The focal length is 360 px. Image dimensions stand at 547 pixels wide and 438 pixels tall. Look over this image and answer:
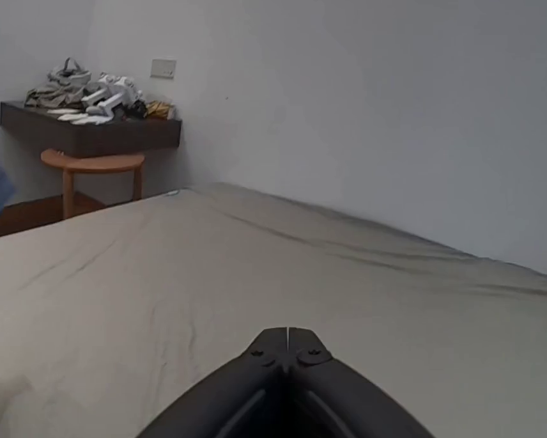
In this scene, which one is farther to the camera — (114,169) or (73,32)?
(73,32)

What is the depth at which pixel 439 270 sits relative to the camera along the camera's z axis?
3.568 ft

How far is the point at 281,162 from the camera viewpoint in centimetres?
154.7

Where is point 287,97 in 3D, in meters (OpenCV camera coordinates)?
(0.058, -0.508, 1.458)

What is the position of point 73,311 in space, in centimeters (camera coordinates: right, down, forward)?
(-41.4, 19.9, 67.2)

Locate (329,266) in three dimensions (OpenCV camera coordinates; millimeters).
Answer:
(162, 141, 1044)

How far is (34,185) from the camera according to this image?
6.646 ft

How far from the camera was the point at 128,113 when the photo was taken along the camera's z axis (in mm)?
1553

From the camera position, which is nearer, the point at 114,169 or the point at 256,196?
the point at 114,169

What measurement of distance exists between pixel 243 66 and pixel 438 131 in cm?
88.5

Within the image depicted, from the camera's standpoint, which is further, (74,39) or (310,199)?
(74,39)

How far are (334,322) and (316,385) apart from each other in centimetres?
74.5

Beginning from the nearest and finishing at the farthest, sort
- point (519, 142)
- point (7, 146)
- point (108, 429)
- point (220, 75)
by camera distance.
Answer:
1. point (108, 429)
2. point (519, 142)
3. point (220, 75)
4. point (7, 146)

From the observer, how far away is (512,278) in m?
1.066

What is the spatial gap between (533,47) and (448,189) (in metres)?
0.625

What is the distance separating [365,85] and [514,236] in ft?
2.692

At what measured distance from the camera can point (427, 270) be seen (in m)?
1.084

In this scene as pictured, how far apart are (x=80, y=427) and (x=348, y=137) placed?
1.277 m

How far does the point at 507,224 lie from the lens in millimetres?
1169

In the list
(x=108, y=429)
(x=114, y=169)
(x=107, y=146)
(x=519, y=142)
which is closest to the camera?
(x=108, y=429)

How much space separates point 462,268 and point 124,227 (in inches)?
43.68

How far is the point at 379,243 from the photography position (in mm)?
1242

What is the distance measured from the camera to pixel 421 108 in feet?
3.999
